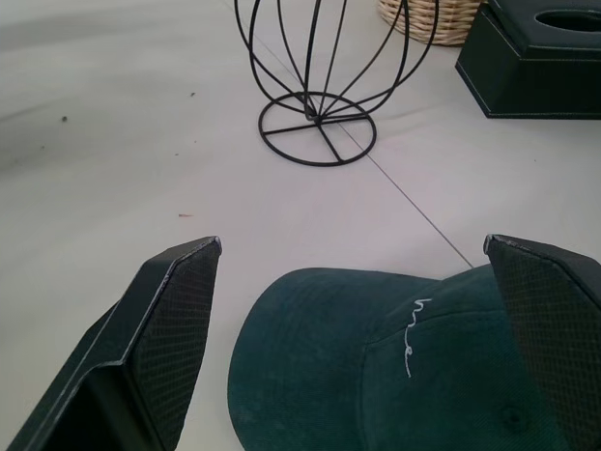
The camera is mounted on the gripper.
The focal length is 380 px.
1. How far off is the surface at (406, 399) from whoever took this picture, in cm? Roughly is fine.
18
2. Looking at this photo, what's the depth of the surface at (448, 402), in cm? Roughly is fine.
16
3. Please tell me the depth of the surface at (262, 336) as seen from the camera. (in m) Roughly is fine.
0.24
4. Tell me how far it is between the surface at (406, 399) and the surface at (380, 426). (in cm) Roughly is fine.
2
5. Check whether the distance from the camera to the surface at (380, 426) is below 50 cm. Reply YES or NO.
YES
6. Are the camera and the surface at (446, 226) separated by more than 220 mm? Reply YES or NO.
YES
